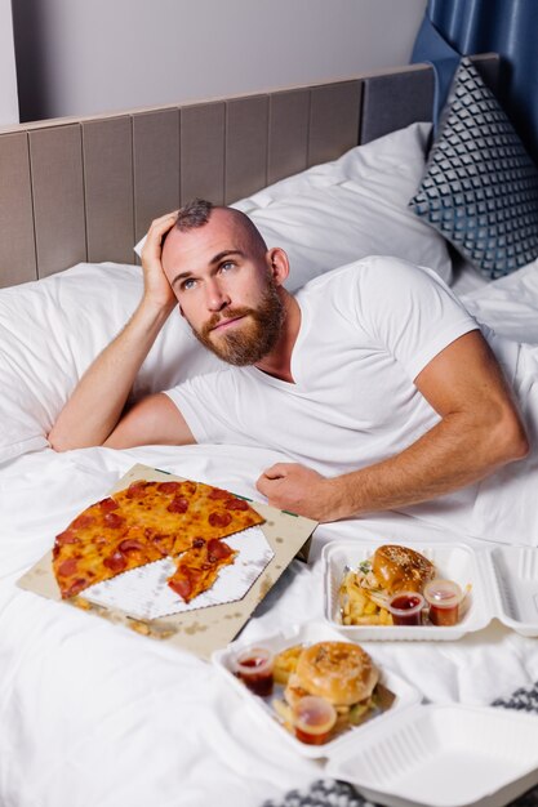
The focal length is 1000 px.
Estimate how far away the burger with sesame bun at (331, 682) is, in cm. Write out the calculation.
Opposite edges: (288, 679), (379, 679)
Physical size: about 10.9 cm
Size in pixels = 379 - 288 = 91 px
Depth = focal length * physical size / size in pixels = 1000 * 10.9 / 91 = 119.8 cm
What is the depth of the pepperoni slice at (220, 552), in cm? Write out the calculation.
Opposite edges: (208, 552), (233, 552)
Physical size: about 3.7 cm
Size in pixels = 233 - 208 = 25 px
Depth = focal length * physical size / size in pixels = 1000 * 3.7 / 25 = 148.0 cm
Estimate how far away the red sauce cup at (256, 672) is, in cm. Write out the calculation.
Opposite edges: (261, 648), (261, 697)
Physical size: about 6.0 cm
Size in pixels = 697 - 648 = 49 px
Depth = focal length * physical size / size in pixels = 1000 * 6.0 / 49 = 122.4 cm
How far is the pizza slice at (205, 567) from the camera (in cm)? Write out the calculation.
Opposite edges: (223, 542), (175, 593)
Physical size: about 10.0 cm
Size in pixels = sqrt((223 - 175)^2 + (593 - 542)^2) = 70 px
Depth = focal length * physical size / size in pixels = 1000 * 10.0 / 70 = 142.9 cm
